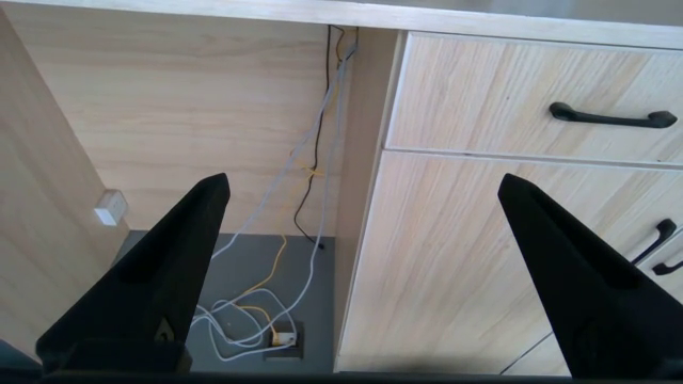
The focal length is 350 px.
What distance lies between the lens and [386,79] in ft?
1.14

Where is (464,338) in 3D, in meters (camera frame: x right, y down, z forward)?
(0.245, 0.265, 0.740)

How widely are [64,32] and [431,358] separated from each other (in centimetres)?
106.4

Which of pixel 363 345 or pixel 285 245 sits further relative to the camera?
pixel 285 245

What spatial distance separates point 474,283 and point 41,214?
0.98 metres

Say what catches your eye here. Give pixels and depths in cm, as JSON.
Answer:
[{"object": "drawers", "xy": [479, 96], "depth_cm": 33.6}]

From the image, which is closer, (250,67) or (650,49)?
(650,49)

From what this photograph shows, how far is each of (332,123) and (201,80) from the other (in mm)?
325

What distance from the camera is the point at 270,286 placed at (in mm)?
1133

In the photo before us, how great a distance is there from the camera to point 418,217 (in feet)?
1.52

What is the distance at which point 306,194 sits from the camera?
3.656ft

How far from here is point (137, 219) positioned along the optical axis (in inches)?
47.59

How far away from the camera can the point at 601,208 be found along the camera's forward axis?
0.45 meters

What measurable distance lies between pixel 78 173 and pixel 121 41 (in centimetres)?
39.9

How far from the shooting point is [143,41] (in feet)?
2.59

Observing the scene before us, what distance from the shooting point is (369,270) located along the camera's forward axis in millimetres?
559

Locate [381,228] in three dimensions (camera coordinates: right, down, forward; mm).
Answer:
(52, 31, 483)

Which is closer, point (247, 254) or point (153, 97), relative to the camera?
point (153, 97)
